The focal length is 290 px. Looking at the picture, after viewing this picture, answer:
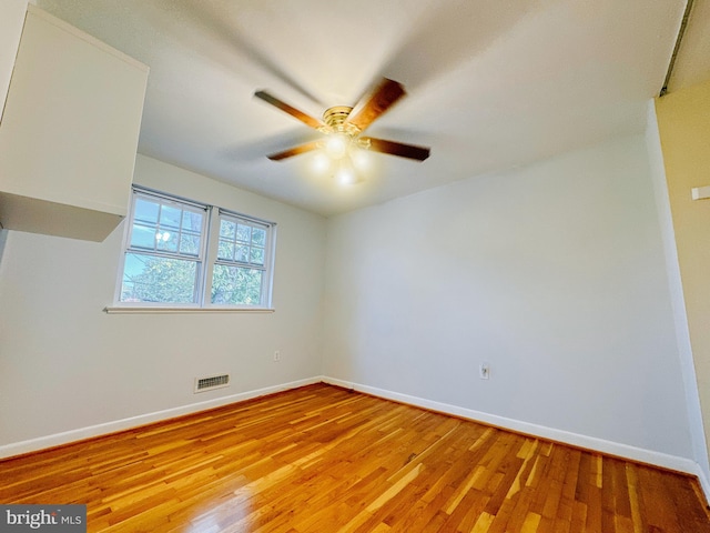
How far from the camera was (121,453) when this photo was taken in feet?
6.88

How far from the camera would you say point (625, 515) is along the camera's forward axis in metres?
1.56

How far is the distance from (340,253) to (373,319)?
111 cm

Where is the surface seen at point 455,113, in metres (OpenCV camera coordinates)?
(0.71, -1.08, 2.08)

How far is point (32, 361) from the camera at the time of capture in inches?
84.4

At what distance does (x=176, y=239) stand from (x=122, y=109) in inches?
78.6

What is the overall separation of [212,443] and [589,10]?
3.47 m

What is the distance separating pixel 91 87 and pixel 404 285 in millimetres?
3046

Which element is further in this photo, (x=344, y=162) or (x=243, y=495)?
(x=344, y=162)

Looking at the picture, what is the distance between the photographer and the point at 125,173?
1.27 m

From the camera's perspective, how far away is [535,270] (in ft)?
8.75

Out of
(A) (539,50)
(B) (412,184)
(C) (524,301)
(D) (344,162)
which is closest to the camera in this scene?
(A) (539,50)

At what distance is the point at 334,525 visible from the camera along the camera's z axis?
56.2 inches

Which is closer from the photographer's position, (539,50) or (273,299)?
(539,50)

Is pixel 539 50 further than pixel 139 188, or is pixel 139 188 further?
pixel 139 188

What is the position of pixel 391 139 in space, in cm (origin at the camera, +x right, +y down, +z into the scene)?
(30, -104, 242)

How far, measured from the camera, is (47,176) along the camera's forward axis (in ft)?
3.56

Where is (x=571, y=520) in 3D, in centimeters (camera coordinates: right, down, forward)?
(111, 130, 151)

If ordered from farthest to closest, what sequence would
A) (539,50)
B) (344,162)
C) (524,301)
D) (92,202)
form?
1. (524,301)
2. (344,162)
3. (539,50)
4. (92,202)

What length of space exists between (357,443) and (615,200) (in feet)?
9.25

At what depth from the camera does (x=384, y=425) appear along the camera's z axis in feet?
8.86

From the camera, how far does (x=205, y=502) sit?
1.58m

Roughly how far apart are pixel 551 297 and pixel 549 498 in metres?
1.50
